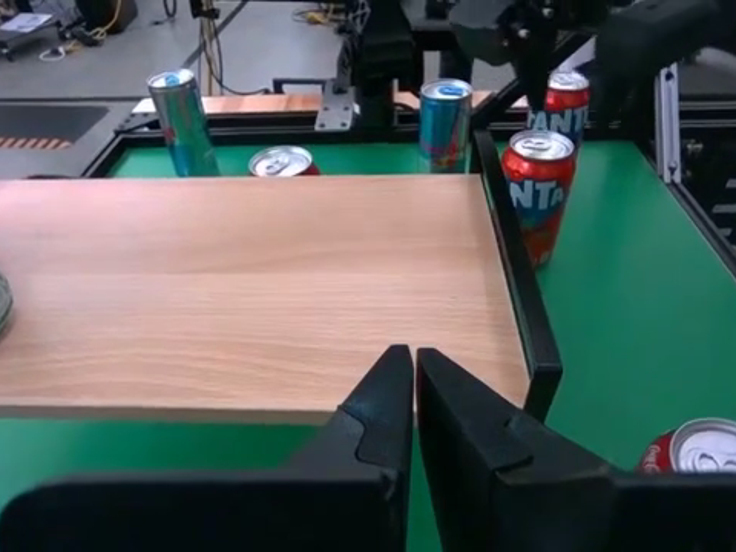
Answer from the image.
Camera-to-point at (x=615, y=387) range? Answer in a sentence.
The camera is separated from the point at (x=615, y=387) by 0.393 m.
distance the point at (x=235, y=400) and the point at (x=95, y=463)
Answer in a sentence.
The estimated distance from the point at (x=95, y=463) to the point at (x=235, y=400) is 0.218 m.
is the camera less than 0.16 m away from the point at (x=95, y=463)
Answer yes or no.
no
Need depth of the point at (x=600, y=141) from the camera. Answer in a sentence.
Seen from the camera, the point at (x=600, y=141) lies at a depth of 0.686 m.
